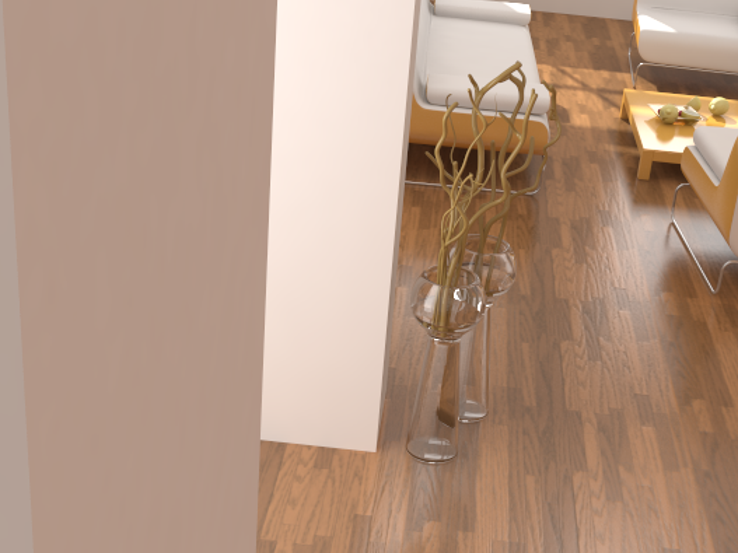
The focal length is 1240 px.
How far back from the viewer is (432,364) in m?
3.34

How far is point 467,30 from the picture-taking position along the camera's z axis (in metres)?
6.56

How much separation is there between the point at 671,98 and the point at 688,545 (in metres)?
3.74

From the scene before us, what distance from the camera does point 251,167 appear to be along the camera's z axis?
0.82m

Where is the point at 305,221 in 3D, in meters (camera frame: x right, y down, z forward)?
(-0.16, -0.14, 3.20)

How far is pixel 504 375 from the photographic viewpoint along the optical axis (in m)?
3.92

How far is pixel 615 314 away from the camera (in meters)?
4.39

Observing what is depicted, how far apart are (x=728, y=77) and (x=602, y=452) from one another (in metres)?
4.62

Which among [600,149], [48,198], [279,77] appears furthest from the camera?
[600,149]

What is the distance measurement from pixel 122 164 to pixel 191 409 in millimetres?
229

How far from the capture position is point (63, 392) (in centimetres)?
45

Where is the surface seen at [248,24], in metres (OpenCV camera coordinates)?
(-0.07, -0.15, 0.75)

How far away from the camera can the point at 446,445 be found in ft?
11.2

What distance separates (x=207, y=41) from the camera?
0.64m

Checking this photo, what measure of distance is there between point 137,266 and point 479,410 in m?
3.16

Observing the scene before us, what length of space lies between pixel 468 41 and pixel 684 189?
1417 mm

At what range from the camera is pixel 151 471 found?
0.61 meters

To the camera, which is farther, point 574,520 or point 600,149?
point 600,149

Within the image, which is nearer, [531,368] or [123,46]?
[123,46]

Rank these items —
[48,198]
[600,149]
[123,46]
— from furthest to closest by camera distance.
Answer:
[600,149]
[123,46]
[48,198]

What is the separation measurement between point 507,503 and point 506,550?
0.21 m

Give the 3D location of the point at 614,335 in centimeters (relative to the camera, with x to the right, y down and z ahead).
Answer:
(84, 20, 424)

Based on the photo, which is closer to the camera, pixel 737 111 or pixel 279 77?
pixel 279 77
